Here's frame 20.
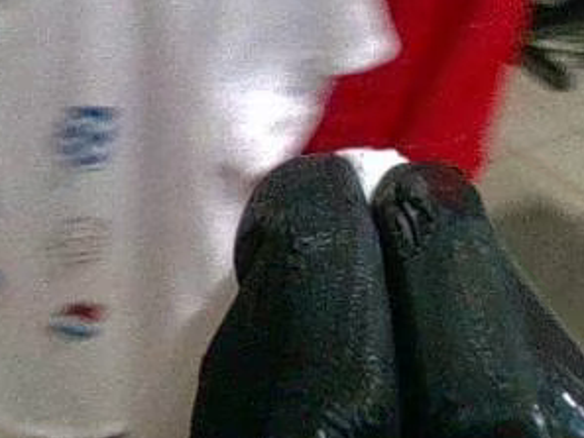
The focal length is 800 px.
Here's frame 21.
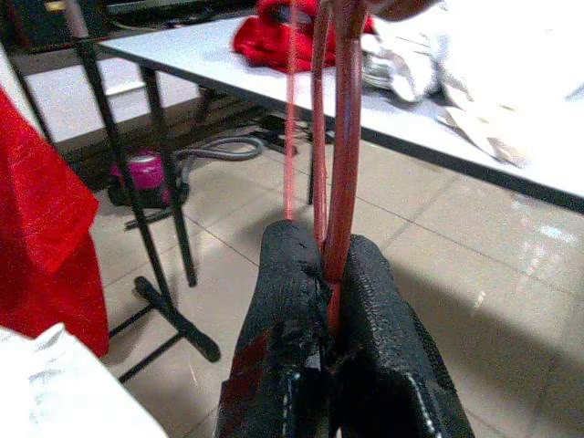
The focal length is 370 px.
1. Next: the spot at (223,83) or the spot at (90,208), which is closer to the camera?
spot at (223,83)
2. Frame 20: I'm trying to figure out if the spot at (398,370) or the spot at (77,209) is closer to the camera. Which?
spot at (398,370)
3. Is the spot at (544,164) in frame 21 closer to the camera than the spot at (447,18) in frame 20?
yes
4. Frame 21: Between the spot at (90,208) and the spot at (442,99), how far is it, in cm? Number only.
53.5
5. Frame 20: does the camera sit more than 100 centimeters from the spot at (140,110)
no
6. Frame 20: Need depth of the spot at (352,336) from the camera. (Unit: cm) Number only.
6.5
